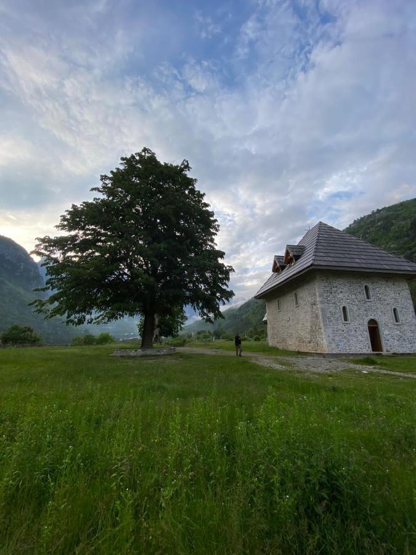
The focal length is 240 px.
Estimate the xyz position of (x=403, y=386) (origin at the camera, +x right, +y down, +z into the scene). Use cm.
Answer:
(648, 361, 808)

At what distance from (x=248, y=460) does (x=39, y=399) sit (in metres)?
5.01

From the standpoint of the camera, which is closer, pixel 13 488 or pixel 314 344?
pixel 13 488

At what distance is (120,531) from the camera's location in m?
1.94

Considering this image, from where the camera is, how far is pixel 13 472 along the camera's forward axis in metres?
2.54

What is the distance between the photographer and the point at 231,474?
2807 millimetres

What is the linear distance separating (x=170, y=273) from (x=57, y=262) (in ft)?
26.6

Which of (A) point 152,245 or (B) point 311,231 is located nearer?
(A) point 152,245

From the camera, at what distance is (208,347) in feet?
104

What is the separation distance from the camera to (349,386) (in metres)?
7.42

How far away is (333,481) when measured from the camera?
2.24m

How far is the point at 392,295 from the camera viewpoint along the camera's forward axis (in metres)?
21.2

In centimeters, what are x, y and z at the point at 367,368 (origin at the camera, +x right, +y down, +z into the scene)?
(831, 475, 1273)

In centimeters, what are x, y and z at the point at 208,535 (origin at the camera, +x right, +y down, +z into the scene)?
(0, 204, 192)

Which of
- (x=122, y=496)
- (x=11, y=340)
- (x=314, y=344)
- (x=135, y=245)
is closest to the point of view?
(x=122, y=496)

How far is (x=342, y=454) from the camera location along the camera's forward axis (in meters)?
2.51

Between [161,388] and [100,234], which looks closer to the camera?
[161,388]

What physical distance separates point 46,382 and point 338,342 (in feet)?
62.4

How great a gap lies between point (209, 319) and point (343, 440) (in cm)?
1720

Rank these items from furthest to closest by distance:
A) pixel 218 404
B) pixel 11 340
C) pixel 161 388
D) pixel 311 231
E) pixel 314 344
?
pixel 11 340 > pixel 311 231 > pixel 314 344 > pixel 161 388 > pixel 218 404

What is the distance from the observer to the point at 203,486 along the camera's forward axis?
2.54 meters

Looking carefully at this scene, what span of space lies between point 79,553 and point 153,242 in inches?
718

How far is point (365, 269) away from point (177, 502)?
22.5 m
